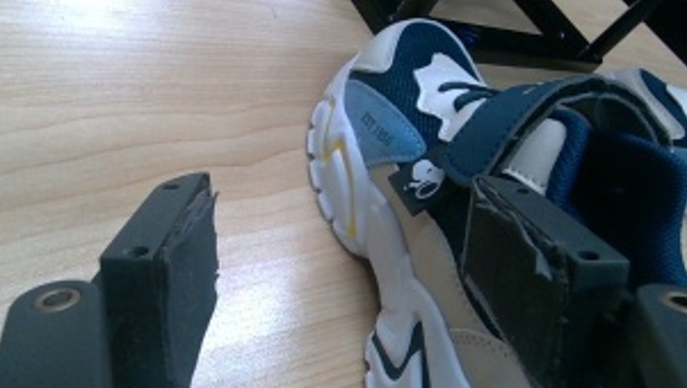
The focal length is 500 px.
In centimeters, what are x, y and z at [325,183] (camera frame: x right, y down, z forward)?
(-0.8, -0.4, 20.5)

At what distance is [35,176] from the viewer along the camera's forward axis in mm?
152

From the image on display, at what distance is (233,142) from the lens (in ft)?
0.667

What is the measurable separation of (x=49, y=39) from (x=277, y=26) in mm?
117

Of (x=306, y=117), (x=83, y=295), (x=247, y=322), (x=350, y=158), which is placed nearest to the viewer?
(x=83, y=295)

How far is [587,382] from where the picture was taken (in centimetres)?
8.0

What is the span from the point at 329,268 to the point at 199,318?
100 mm

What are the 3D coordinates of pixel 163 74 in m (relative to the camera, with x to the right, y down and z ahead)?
(-0.076, -0.050, 0.206)

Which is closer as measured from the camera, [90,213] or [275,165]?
[90,213]

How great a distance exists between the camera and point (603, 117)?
0.162 metres

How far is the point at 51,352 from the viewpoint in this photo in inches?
2.32

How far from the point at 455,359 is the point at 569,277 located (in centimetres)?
6.9

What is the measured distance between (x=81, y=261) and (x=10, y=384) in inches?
3.89

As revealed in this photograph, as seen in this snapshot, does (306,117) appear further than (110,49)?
Yes

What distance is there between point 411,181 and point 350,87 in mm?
68

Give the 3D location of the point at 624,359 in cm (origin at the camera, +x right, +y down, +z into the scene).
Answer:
(4.0, 2.4, 7.3)

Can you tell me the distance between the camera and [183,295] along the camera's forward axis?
8.2cm

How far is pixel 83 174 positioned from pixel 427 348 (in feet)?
0.411

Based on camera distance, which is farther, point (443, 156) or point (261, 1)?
point (261, 1)

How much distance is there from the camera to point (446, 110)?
0.608ft

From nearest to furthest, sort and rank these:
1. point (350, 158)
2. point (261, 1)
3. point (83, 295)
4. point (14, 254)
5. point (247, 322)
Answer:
point (83, 295), point (14, 254), point (247, 322), point (350, 158), point (261, 1)

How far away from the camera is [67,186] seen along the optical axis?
156 millimetres

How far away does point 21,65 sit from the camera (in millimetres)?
174
